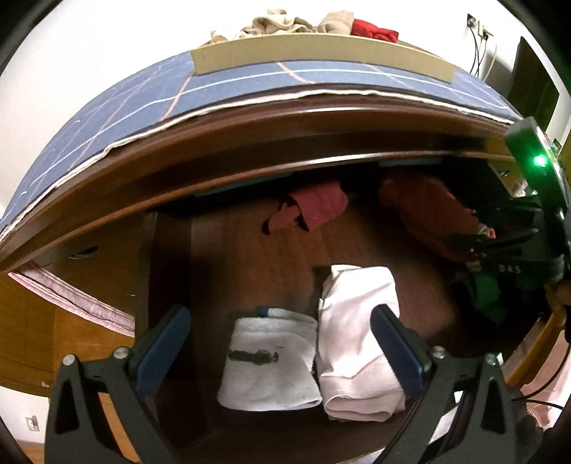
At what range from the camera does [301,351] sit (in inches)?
5.92

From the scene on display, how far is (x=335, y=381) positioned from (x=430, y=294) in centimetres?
13.9

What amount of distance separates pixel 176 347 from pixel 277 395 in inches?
3.22

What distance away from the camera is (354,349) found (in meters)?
0.144

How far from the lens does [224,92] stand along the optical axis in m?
0.120

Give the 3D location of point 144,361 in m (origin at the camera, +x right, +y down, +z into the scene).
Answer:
(-0.050, 0.044, 0.060)

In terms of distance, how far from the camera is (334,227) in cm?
23.2

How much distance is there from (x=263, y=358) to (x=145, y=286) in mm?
102

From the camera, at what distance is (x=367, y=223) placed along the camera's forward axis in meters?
0.234

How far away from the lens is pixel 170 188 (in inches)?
5.71

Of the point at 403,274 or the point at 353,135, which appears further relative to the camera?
the point at 403,274

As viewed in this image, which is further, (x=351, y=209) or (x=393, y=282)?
(x=351, y=209)

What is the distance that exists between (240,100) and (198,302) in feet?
0.574

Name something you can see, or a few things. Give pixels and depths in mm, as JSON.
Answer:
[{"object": "dark wooden open drawer", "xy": [250, 257], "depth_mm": 219}]

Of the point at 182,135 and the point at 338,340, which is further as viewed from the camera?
the point at 338,340

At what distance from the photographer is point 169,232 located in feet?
0.595

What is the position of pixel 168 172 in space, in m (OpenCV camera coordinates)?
(-0.078, -0.048, 0.133)

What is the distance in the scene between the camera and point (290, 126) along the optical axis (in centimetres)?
12.0
